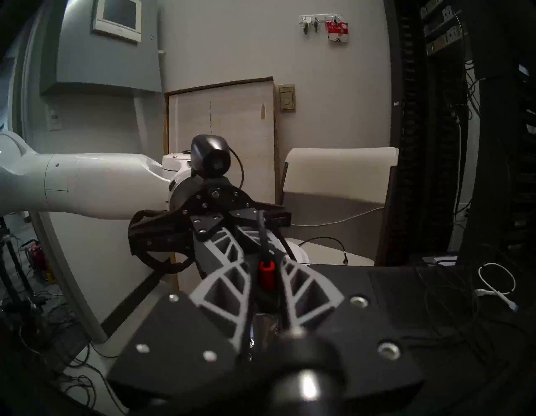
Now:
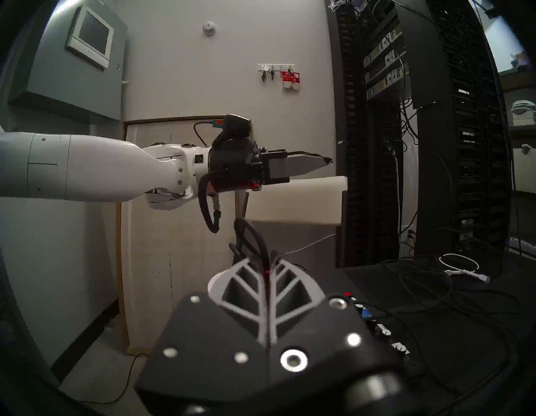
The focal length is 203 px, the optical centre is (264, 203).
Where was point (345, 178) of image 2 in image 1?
[396, 150]
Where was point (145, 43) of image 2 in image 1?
[177, 9]
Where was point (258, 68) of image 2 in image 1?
[299, 20]
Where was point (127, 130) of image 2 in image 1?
[168, 102]
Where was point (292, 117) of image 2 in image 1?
[340, 74]
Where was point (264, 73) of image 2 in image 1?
[306, 25]
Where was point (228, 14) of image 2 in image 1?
out of view
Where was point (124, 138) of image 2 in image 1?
[166, 109]
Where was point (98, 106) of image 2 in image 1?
[137, 81]
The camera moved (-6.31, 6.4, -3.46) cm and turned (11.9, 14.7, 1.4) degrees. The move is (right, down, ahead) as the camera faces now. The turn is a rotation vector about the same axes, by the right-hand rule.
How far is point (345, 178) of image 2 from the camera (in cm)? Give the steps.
Same point in image 1: (396, 150)
Lens distortion: too large to triangulate
Depth ≈ 85.5 cm
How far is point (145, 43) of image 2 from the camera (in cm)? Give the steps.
Same point in image 1: (177, 9)
Lens distortion: too large to triangulate
Depth ≈ 102.6 cm
